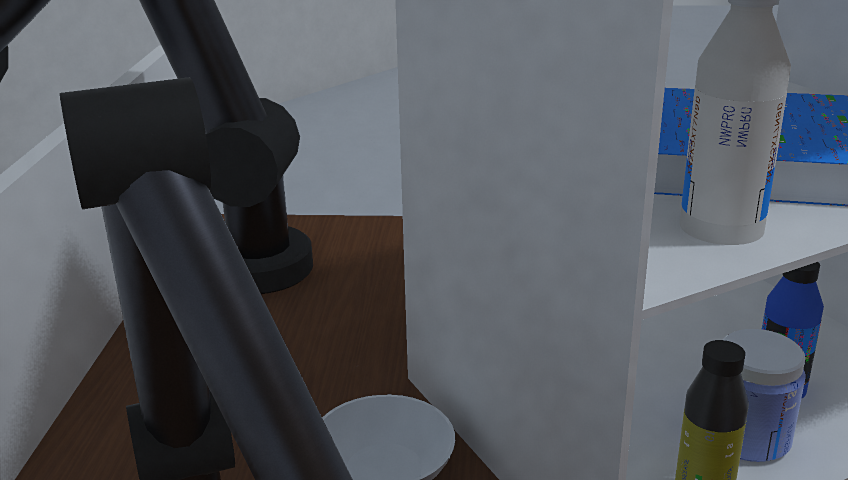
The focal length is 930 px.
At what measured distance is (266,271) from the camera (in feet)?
3.516

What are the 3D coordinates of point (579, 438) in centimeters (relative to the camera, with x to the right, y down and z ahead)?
(11.0, 14.1, 66.0)

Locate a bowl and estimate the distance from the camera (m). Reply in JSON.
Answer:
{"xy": [391, 437], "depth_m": 0.836}

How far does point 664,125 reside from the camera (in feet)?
2.519

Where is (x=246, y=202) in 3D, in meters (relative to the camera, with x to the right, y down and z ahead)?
(-0.199, -0.042, 1.041)

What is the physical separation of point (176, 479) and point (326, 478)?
0.698ft

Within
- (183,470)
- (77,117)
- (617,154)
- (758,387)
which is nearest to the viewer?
(77,117)

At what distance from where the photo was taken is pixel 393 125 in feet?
11.522

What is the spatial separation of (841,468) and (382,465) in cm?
39.0

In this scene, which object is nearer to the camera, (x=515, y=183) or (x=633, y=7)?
(x=633, y=7)

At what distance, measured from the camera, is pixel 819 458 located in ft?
2.623

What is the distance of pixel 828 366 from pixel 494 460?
0.370m

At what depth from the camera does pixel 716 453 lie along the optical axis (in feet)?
2.326

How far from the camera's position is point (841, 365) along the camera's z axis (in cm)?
92.3

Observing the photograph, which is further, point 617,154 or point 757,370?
point 757,370

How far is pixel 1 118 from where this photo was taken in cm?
296.8

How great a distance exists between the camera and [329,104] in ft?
12.310

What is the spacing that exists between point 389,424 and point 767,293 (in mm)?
482
